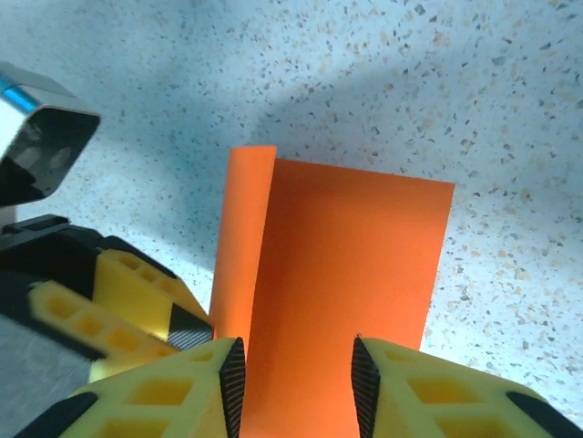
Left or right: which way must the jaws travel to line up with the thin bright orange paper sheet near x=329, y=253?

right

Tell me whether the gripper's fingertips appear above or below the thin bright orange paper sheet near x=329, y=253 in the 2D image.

below

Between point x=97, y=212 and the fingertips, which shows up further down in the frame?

the fingertips

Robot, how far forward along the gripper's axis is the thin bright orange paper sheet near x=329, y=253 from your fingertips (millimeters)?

81 mm

